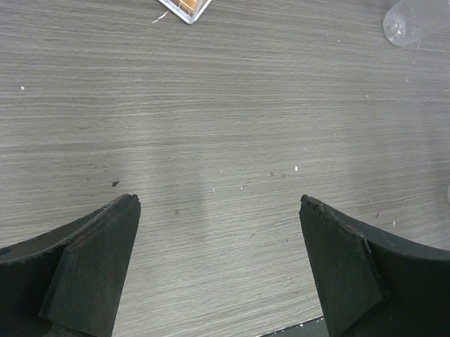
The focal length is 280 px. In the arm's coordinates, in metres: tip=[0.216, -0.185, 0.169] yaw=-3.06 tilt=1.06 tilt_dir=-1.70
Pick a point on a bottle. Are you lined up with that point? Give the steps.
Bottle: at (411, 19)
Where the gripper would land, going straight down: (168, 206)
Offset right in the image ≈ 0.334 m
Offset up in the image ≈ 0.273 m
Image right, in the arm's axes = (cos(yaw), sin(yaw)) = (cos(-3.06), sin(-3.06)) = (-0.997, -0.082)
Image up, in the arm's axes = (-sin(yaw), cos(yaw)) = (0.082, -0.997)
Move = offset right × image right + offset up × image up = 0.334 × (-0.997, -0.082) + 0.273 × (0.082, -0.997) = (-0.311, -0.300) m
Target = tip + move = (0.216, -0.185) + (-0.311, -0.300) = (-0.095, -0.485) m
Length of the move = √((-0.311)² + (-0.300)²) = 0.432 m
Lined up (within 0.02 m)? 0.432 ≥ 0.02, so no
